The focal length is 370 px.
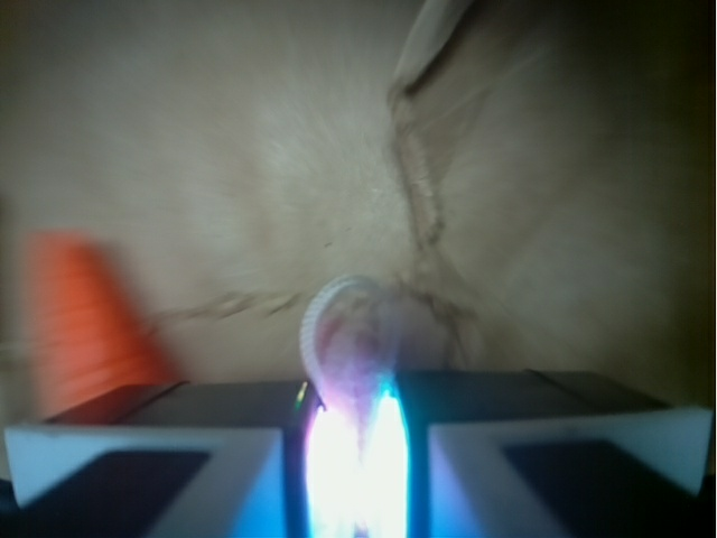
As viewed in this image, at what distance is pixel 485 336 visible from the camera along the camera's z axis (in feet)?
0.288

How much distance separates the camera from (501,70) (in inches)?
3.34

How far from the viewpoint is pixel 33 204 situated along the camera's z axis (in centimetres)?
8.7

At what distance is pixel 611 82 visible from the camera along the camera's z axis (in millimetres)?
82

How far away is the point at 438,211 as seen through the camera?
88 millimetres

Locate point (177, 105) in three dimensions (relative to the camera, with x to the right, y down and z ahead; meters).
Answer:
(-0.039, -0.041, 0.087)

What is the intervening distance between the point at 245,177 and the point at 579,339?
0.297ft

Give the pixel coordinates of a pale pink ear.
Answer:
(351, 335)

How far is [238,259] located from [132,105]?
46mm

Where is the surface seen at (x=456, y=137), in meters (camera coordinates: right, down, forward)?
(0.028, -0.033, 0.087)

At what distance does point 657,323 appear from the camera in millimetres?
87

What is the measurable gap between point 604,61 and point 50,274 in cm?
14.3

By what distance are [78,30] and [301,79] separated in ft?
0.185

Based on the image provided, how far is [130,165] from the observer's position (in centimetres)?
8.7

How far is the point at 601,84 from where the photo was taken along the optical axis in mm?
83
